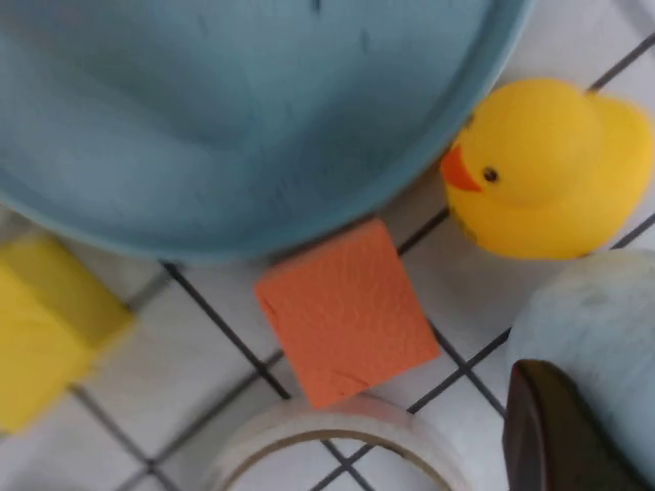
**Question:** Say the depth of the orange block at column 349, row 308.
(A) 23.5 cm
(B) 16.5 cm
**Answer:** B

**Question:** Pick the farther one: point column 212, row 434 or point column 337, row 198.
(A) point column 337, row 198
(B) point column 212, row 434
**Answer:** B

**Question:** Give me the range from the camera to point column 50, row 114.
(A) 9.6 cm
(B) 18.9 cm
**Answer:** B

**Question:** Can you see whether point column 268, row 295 or point column 271, row 377 is farther from the camera?
(A) point column 271, row 377
(B) point column 268, row 295
**Answer:** A

**Question:** How far into the scene is point column 145, row 354, counting from the camera?
(A) 31.1 cm
(B) 46.9 cm
(C) 20.7 cm
**Answer:** C

